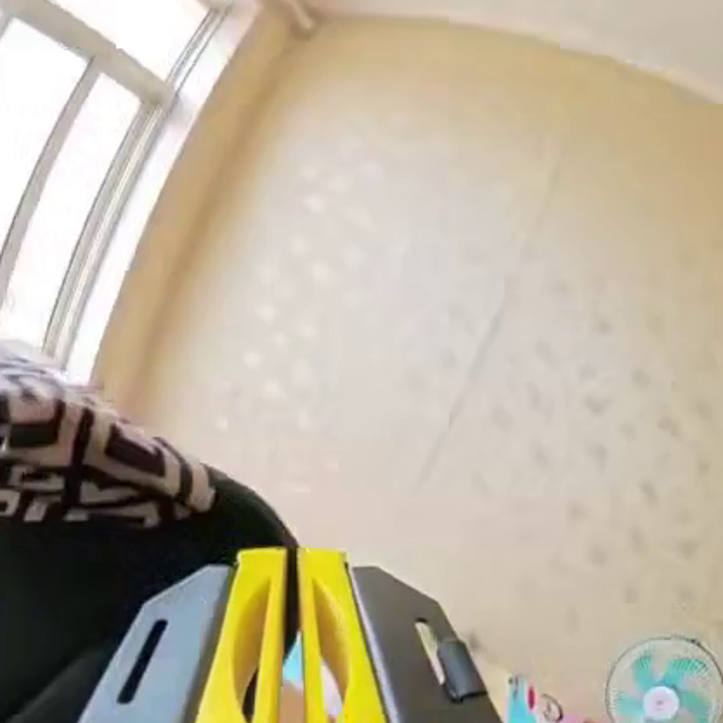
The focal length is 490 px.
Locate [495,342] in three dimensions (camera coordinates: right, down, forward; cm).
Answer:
(41.4, -7.5, 156.5)

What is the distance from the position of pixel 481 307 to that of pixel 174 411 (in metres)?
1.289

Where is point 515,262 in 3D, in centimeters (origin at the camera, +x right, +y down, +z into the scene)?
(48.5, -33.5, 159.0)

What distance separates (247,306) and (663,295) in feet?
4.870

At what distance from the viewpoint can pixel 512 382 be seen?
1.519 meters

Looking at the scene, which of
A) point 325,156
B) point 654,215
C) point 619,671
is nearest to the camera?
point 619,671

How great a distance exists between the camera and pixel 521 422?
1.484 metres

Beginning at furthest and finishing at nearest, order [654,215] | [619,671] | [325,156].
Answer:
1. [325,156]
2. [654,215]
3. [619,671]

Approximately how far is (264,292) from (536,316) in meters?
1.032

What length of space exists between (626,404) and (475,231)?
71.4cm

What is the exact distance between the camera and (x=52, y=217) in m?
1.761

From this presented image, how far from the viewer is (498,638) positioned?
133.6 centimetres

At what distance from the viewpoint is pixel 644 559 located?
49.61 inches

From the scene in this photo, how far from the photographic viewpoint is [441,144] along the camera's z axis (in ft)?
5.857

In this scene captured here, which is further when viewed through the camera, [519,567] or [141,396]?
[141,396]

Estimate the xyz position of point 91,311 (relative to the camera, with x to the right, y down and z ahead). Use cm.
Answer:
(-110.8, -28.5, 192.5)

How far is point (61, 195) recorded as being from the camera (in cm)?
176.7

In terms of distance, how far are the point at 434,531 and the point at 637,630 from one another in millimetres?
720

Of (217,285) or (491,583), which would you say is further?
(217,285)

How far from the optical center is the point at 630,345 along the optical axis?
141.3 centimetres

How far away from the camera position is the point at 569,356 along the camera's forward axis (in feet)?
4.821

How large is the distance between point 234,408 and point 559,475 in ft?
3.981
